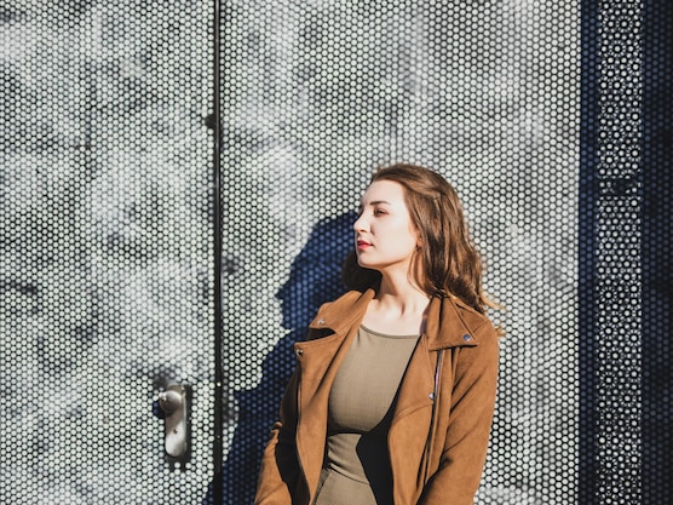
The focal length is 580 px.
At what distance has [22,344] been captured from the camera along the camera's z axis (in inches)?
88.6

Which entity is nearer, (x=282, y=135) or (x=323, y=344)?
(x=323, y=344)

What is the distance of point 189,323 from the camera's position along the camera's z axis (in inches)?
85.7

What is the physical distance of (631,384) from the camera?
2.01 metres

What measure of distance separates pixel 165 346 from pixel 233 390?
31cm

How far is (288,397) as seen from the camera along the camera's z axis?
1754 millimetres

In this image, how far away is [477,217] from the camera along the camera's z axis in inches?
81.2

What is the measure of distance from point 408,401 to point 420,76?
1182 mm

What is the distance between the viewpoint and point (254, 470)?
2169mm

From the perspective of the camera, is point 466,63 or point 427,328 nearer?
point 427,328

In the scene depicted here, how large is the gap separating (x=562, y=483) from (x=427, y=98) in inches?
56.9

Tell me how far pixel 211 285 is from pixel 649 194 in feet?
5.23

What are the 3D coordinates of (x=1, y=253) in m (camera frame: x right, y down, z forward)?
(-1.31, 0.00, 2.25)

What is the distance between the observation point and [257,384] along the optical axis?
2.16 metres

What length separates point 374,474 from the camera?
1.56 m

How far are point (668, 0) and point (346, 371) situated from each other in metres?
1.69

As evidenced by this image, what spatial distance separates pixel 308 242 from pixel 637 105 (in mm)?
1248

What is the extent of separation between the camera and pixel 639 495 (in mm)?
2009

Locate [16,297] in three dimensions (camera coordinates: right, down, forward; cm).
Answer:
(-125, 17, 225)

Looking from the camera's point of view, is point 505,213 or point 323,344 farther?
point 505,213

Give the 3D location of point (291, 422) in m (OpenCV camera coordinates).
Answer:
(-0.14, 0.51, 1.73)
